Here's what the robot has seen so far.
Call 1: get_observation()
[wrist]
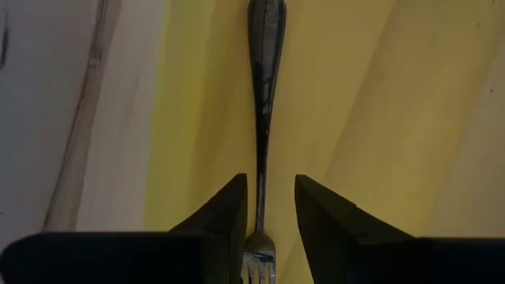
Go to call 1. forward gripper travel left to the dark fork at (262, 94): 4 centimetres.
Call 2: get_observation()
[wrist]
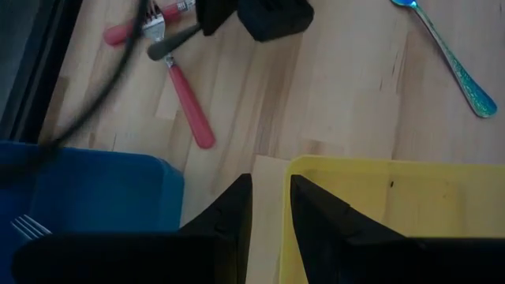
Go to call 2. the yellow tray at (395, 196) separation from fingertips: 19 centimetres.
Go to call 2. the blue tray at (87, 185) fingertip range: 26 centimetres.
